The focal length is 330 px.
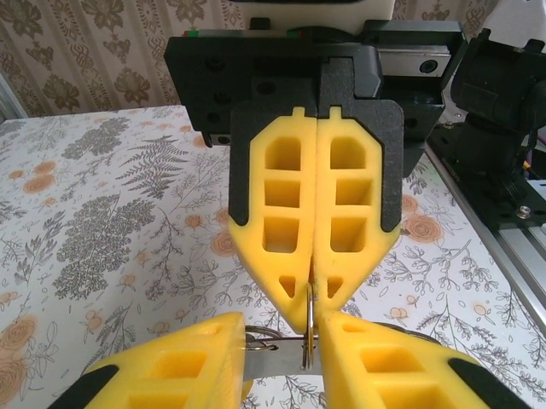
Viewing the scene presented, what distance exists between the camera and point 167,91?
0.651m

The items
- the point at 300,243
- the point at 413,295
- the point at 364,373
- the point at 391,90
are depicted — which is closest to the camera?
the point at 364,373

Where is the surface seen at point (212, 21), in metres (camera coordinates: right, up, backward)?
(-0.109, 0.316, -0.569)

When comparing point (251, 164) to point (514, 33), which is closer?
point (251, 164)

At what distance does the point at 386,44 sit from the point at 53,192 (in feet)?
1.538

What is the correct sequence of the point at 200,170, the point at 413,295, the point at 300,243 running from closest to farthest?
the point at 300,243 < the point at 413,295 < the point at 200,170

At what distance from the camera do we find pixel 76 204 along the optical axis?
0.419m

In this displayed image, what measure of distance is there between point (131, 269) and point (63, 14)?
0.494 m

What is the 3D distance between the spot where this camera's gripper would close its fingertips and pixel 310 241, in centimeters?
2.5

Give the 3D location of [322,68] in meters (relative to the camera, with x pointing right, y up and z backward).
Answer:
(0.015, 0.043, -0.104)

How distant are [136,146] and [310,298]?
0.492m

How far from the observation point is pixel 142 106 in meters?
0.670

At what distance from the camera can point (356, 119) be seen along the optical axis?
10.0cm

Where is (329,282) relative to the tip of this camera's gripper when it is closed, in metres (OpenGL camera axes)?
(0.014, 0.012, -0.003)

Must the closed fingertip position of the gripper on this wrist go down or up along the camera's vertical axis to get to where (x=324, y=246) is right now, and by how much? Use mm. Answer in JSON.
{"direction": "up", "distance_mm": 22}

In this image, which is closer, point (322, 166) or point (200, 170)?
point (322, 166)

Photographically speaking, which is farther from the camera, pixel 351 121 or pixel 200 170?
pixel 200 170

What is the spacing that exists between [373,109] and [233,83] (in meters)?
0.049

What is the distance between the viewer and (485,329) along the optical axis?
0.863 ft

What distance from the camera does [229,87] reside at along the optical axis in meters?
0.117

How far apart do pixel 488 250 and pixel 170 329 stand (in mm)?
306

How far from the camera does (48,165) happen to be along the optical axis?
0.491 m

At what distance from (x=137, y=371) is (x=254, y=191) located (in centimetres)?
5.4

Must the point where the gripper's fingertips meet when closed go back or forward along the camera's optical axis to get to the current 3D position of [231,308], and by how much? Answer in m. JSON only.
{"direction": "forward", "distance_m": 0.200}

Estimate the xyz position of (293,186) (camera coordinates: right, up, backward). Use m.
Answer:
(0.005, 0.006, -0.099)

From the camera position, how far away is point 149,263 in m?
0.339

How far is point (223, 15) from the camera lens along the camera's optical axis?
0.563 meters
